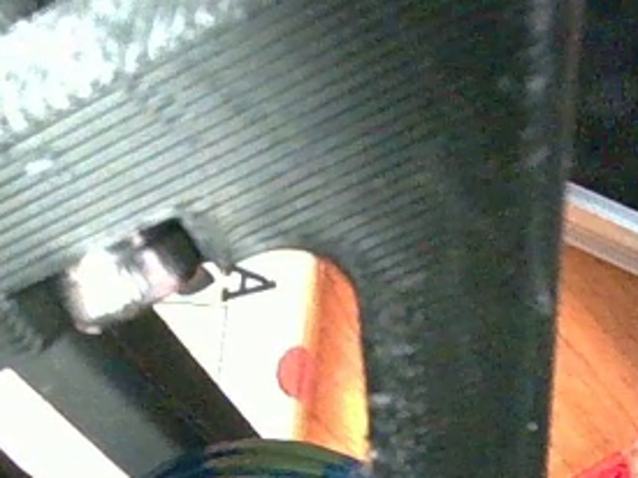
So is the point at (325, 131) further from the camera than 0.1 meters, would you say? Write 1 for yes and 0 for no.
0
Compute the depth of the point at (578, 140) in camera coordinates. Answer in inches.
Roughly 8.9 inches.
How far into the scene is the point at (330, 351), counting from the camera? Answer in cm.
The point at (330, 351) sits about 23.7 centimeters away.
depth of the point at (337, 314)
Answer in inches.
Roughly 9.4 inches from the viewpoint.
